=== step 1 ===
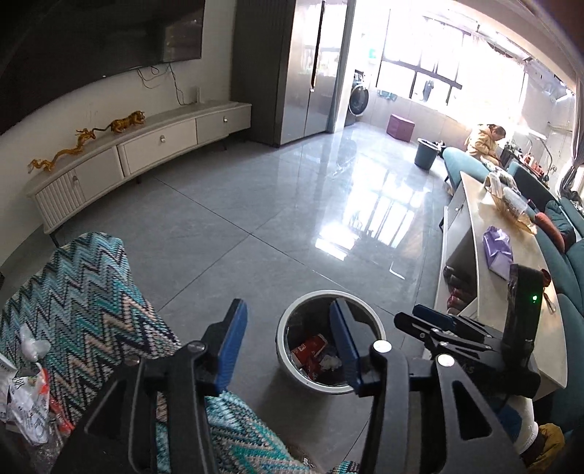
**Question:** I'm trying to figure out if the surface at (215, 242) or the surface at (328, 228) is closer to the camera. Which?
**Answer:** The surface at (215, 242)

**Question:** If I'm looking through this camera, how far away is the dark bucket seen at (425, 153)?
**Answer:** 194.8 cm

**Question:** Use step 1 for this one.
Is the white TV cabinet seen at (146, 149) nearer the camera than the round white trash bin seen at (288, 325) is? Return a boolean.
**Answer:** False

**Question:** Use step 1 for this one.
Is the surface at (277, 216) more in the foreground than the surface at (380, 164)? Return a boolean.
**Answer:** True

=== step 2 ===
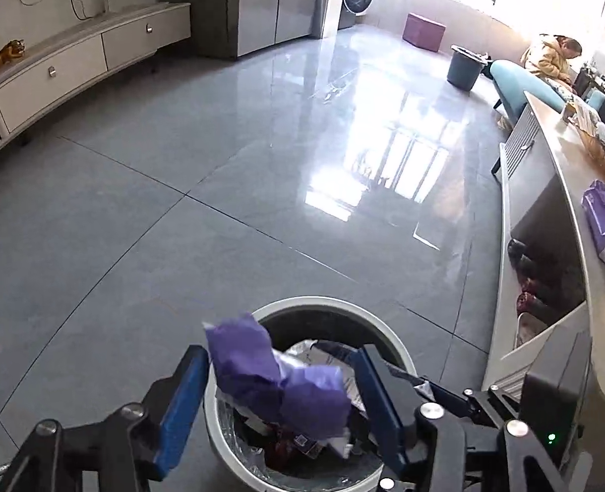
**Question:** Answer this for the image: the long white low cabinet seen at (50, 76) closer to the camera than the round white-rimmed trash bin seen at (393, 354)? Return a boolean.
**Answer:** False

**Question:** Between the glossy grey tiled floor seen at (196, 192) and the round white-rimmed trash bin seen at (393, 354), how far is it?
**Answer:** 69.8 cm

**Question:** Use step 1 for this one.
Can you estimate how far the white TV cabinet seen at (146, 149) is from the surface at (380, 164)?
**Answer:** 195.3 cm

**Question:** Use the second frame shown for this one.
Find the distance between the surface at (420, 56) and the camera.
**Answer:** 234.6 cm

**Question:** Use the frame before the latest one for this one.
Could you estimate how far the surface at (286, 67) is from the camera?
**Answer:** 131.3 cm

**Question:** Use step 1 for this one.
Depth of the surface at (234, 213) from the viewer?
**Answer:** 113.5 cm

